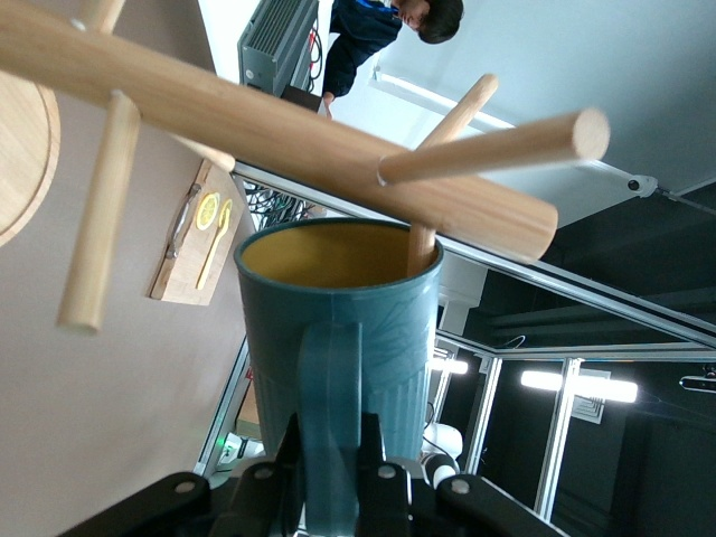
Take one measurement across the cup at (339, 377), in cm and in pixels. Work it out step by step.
Real size ≈ 6.5 cm
Edges: (254, 377), (427, 377)
Size in the image = 427 - 254 = 173 px
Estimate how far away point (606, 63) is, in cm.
255.6
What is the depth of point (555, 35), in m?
2.476
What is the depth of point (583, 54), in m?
2.538
